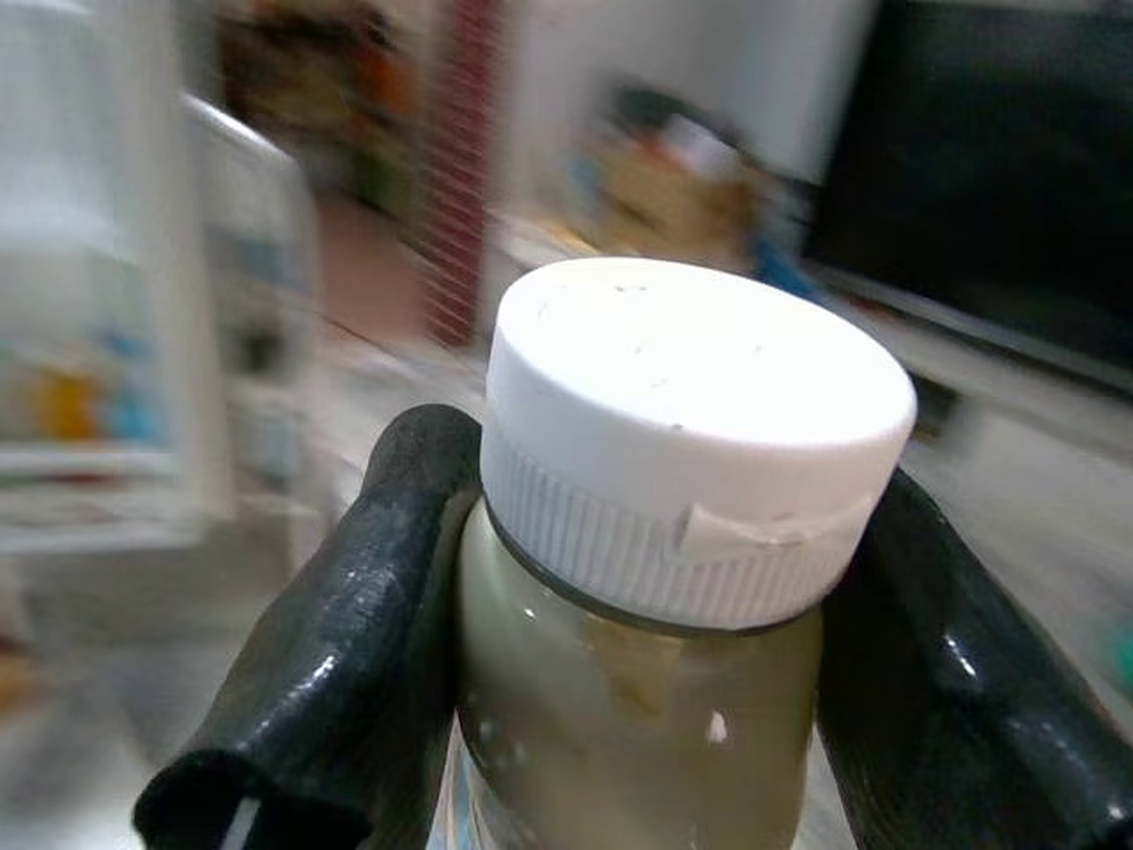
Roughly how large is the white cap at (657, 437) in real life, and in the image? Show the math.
True size ≈ 3.5 cm
Edge pixels: (487, 395), (881, 494)
Size in pixels = √((881 - 487)² + (494 - 395)²) = 406 px
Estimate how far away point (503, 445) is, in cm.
6.2
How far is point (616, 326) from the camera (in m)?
0.068
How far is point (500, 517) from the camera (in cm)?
6.5
